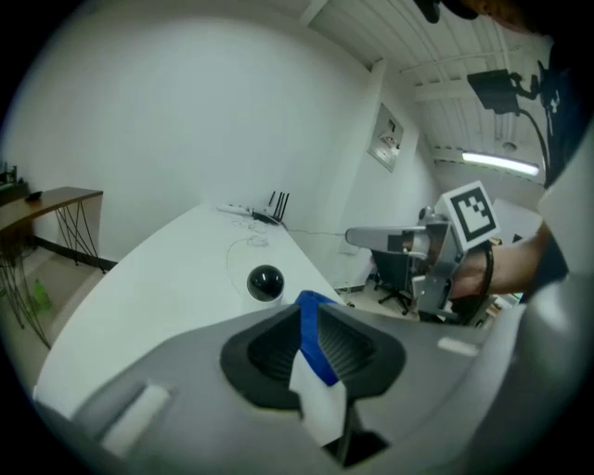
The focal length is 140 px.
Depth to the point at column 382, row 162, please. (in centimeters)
114.7 cm
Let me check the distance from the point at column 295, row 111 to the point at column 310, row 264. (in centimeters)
113.6 cm
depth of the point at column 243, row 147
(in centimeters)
85.7 cm
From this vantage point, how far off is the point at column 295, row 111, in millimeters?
873 mm
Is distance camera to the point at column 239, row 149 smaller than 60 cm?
no
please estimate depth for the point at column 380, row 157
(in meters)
1.109 m
